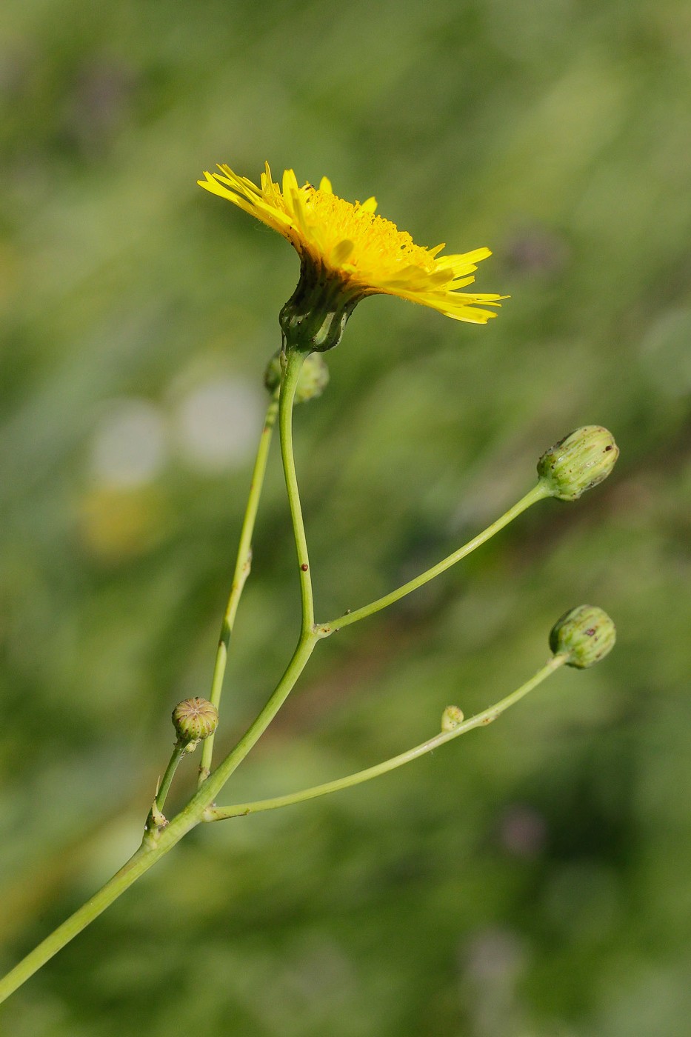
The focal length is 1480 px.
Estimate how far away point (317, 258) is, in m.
0.14
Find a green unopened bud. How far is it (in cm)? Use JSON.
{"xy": [578, 461], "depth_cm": 14.3}
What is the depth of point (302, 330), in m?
0.14
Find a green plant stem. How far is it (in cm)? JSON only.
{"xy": [238, 577], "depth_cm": 14.2}
